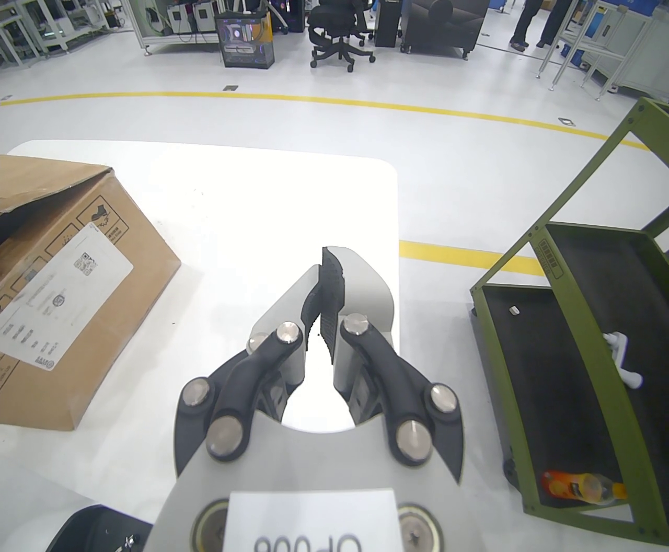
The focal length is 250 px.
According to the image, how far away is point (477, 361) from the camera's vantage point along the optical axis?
2.891 ft

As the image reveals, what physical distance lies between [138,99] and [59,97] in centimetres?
97.9

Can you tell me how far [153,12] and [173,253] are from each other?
154.09 inches

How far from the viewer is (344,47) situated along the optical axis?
7.746 ft

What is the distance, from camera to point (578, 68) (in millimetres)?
2905

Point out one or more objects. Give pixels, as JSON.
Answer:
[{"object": "green cart", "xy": [575, 340]}]

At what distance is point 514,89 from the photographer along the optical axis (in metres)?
2.309

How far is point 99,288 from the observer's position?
0.268 m

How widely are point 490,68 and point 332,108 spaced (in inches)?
83.89

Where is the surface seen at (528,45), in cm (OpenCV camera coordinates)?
(280.5, -300.5, 303.8)

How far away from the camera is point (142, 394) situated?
28.0cm

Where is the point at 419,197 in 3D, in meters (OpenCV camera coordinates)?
(0.534, -0.379, 1.385)

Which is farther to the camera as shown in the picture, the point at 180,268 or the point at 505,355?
the point at 505,355

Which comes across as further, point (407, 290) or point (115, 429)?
point (407, 290)

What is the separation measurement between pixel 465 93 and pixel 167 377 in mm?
2959

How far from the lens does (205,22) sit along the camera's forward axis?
100.08 inches

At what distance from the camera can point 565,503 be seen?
0.529 metres

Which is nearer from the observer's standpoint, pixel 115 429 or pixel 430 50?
pixel 115 429
